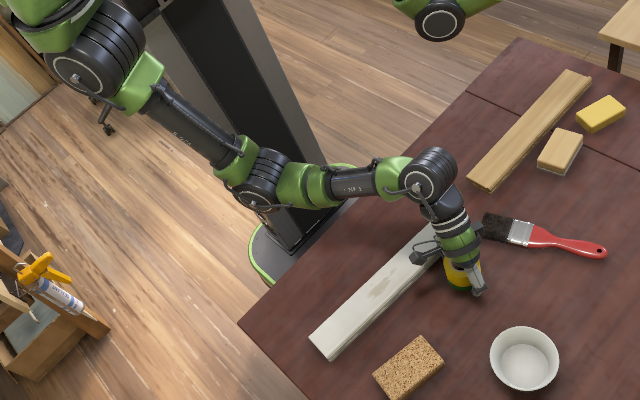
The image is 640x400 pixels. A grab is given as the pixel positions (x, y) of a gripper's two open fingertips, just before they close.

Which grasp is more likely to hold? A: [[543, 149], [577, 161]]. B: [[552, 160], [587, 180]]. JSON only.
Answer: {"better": "A", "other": "finger_hits_object"}

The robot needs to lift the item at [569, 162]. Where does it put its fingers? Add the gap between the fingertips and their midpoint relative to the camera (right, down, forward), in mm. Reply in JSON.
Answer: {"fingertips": [[542, 146], [578, 164]], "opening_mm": 78, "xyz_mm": [475, -89, 1136]}

